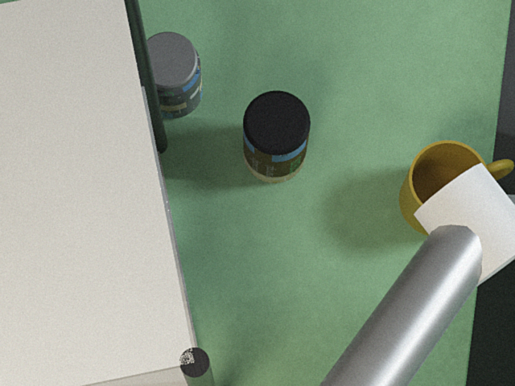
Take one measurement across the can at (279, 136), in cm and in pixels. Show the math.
Real span ≈ 6.3 cm
Edge pixels: (243, 136), (308, 136)
Apparent span = 308 − 243 = 65 px
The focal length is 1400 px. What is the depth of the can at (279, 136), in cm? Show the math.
Distance from the camera = focal length × real span / apparent span = 1400 × 6.3 / 65 = 135.7 cm
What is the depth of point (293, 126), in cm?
135.7
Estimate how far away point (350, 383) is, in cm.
95.7
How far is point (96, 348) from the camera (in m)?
0.97
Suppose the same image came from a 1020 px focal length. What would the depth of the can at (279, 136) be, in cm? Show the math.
Distance from the camera = focal length × real span / apparent span = 1020 × 6.3 / 65 = 98.9 cm
